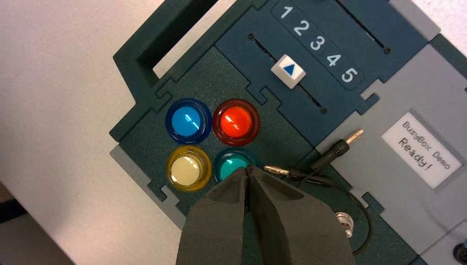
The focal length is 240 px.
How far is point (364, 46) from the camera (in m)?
0.154
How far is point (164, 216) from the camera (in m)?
0.264
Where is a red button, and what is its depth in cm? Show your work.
Pixel: (235, 118)
Endpoints: (220, 122), (251, 122)
Size in the image = 251 - 220 = 31 px
Physical size ≈ 2.1 cm
Distance from the camera = focal length × physical size / size in the image = 240 × 2.1 / 31 = 16.3 cm
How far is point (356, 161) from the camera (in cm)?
15.9
